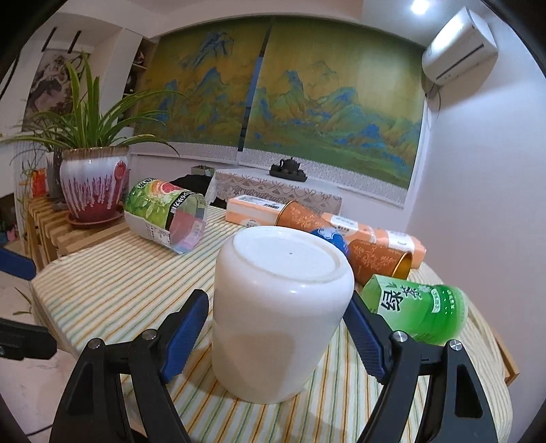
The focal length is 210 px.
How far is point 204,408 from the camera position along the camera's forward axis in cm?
9.2

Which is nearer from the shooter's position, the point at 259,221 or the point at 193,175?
the point at 259,221

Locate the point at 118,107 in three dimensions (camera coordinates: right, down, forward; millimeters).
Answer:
(-321, -268, 284)

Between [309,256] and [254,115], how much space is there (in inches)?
72.57

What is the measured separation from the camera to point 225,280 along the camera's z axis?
0.279ft

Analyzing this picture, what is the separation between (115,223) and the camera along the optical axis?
33.8 cm

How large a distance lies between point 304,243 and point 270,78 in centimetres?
192.1

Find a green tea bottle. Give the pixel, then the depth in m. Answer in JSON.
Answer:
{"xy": [416, 307], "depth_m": 0.151}

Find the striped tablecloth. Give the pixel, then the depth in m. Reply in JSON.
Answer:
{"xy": [113, 283], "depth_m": 0.168}

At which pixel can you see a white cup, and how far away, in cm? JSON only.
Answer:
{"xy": [276, 317], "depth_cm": 7.6}

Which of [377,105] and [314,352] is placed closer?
[314,352]

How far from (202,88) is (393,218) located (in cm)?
215.2

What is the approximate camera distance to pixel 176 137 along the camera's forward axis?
1.797 meters

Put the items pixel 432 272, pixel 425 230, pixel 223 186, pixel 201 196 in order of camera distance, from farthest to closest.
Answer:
pixel 425 230, pixel 223 186, pixel 432 272, pixel 201 196

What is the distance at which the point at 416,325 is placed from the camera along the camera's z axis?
149 mm

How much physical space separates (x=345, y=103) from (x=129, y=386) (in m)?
1.892

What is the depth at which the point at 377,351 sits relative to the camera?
65 mm

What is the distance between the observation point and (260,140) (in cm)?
166.6

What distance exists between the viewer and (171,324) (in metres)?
0.079

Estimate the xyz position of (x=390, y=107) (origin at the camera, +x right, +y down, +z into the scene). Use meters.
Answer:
(0.968, -1.068, 1.308)
